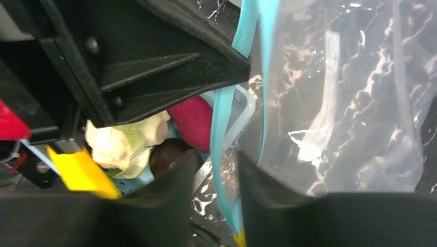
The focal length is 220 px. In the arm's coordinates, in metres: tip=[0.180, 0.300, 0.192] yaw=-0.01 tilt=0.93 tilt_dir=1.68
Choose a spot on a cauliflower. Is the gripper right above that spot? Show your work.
Cauliflower: at (124, 141)
Spot straight below the gripper: (229, 147)
Offset right in the picture ~ -0.109 m
Offset up in the picture ~ 0.008 m
Picture right, in the arm's axes = (cos(yaw), sin(yaw)) = (cos(-0.01), sin(-0.01)) = (1.000, -0.010)
Picture up, in the arm's axes = (-sin(yaw), cos(yaw)) = (0.010, 1.000)
Move = offset right * picture right + offset up * picture up = -0.109 * (1.000, -0.010) + 0.008 * (0.010, 1.000) = (-0.109, 0.009) m
Goal = tip + move = (0.180, 0.300) + (-0.109, 0.009) = (0.071, 0.309) m
Length of the move = sqrt((-0.109)**2 + 0.009**2) = 0.109 m
Lined up (within 0.02 m)? 0.109 >= 0.02, so no
